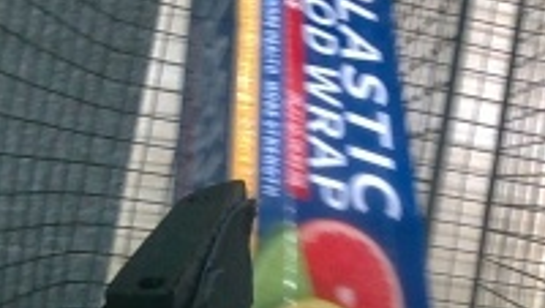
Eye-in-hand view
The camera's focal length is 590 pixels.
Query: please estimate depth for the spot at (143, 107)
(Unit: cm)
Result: around 31.6 cm
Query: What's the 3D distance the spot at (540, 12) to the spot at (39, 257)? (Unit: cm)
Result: around 28.1 cm
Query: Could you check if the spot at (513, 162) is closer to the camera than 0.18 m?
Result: nope
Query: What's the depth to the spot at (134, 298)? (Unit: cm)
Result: around 7.0 cm
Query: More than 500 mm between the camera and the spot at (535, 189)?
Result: nope
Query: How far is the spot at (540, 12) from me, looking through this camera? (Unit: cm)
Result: around 32.1 cm
